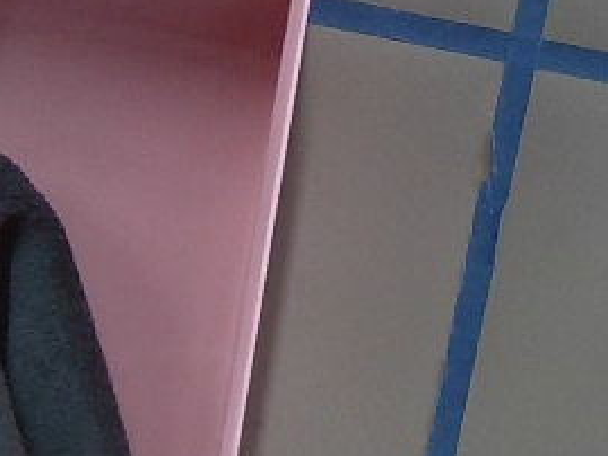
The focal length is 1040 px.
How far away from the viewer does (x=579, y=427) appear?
0.351 m

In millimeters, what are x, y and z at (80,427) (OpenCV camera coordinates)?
(-71, 64, 343)

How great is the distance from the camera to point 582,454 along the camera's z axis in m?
0.351

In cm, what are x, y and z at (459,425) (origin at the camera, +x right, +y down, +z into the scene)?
(5.3, 6.7, 35.3)

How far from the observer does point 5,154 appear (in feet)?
1.168

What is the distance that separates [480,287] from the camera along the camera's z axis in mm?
350

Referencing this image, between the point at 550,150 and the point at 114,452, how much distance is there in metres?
0.175

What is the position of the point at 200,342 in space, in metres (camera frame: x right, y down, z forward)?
(-0.035, 0.038, 0.356)

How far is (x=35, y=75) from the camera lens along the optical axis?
1.159ft

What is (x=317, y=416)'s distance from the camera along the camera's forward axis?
35.6cm

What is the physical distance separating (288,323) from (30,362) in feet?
0.272

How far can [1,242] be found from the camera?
336mm

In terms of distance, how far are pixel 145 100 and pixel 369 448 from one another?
13.9 centimetres

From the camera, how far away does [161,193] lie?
1.159ft

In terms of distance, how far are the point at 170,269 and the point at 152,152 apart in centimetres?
4.0

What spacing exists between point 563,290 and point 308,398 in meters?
0.094

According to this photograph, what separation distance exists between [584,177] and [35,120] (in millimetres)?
184

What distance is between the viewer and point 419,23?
34.7 centimetres
